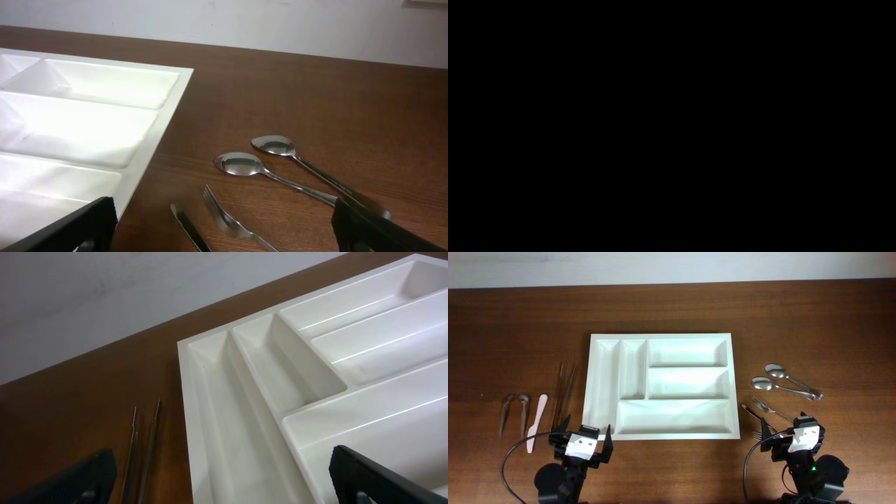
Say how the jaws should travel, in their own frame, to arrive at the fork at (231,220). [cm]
Right by 0.9 cm; down by 12.2 cm; forward by 10.6 cm.
